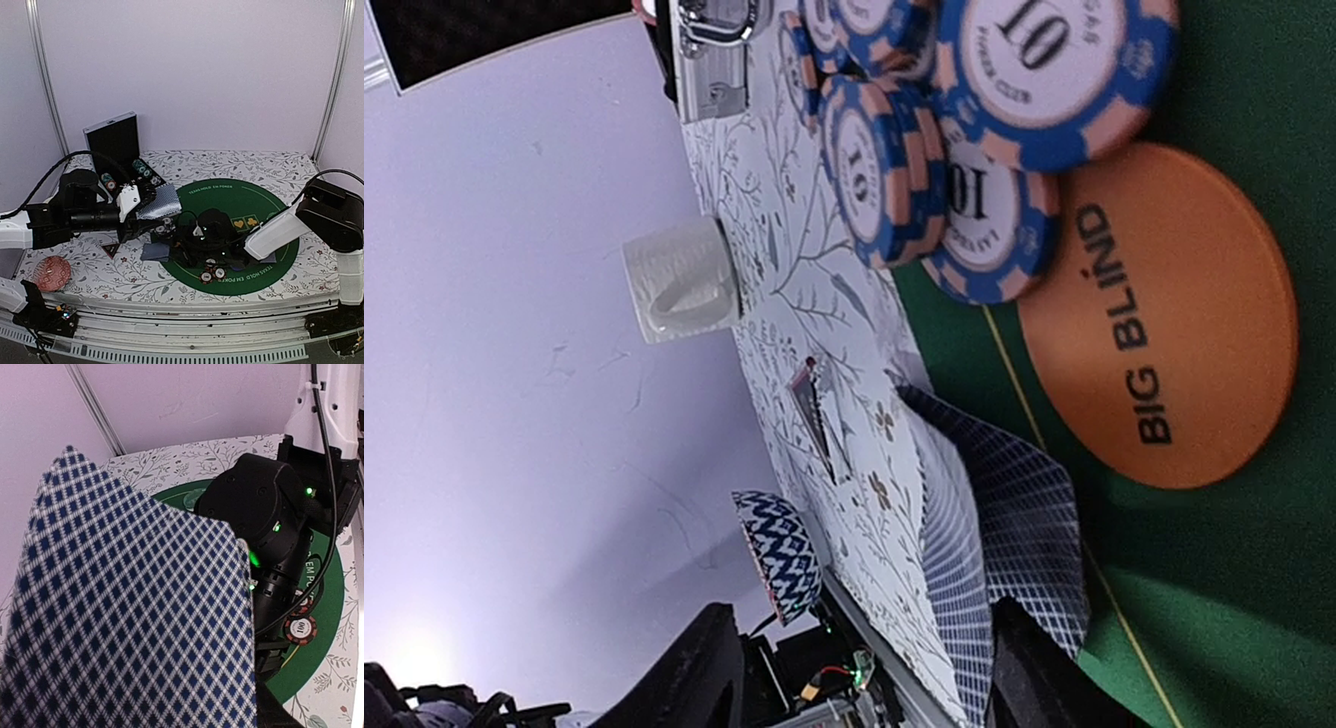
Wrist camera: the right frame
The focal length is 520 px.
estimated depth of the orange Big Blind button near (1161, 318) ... 0.058 meters
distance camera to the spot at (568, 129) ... 0.520 meters
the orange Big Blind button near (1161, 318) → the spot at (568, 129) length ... 0.661 meters
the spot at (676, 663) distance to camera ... 0.069 meters
